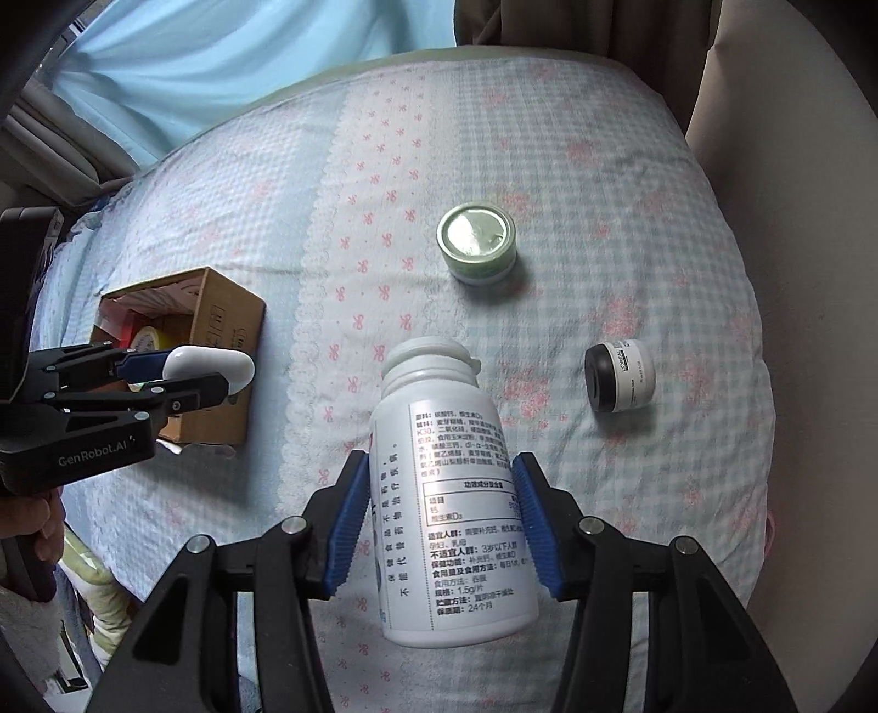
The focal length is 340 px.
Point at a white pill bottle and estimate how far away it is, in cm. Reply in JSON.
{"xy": [452, 560], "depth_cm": 8.1}
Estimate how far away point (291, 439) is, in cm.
30.5
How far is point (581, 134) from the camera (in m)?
0.303
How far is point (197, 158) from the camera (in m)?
0.450
